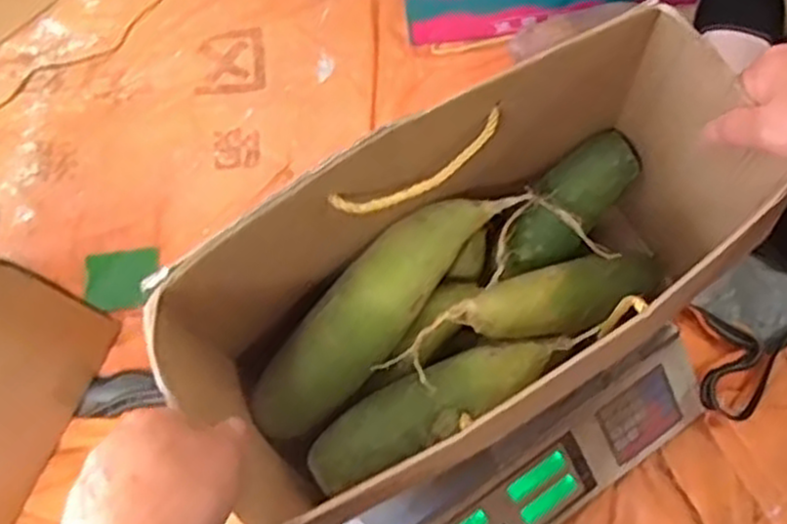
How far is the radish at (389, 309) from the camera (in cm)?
53.5
